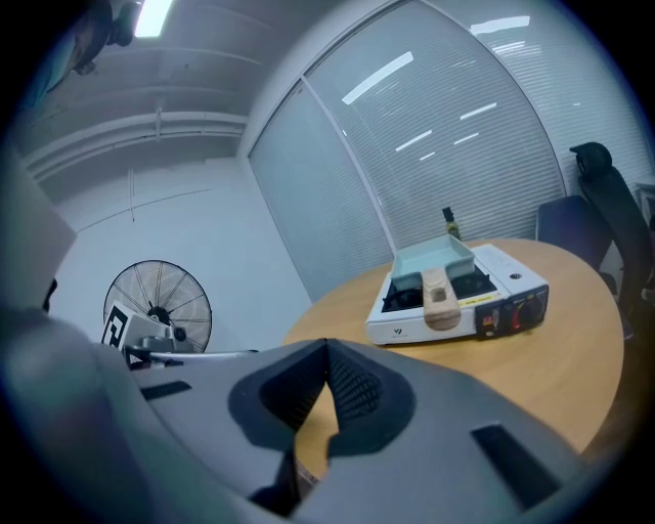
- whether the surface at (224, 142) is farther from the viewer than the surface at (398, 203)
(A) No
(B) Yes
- B
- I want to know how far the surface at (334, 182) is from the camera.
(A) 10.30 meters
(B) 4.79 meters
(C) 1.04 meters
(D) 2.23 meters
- C
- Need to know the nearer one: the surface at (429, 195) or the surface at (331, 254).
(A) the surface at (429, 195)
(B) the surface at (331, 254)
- A
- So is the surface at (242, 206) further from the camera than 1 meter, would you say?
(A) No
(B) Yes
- B
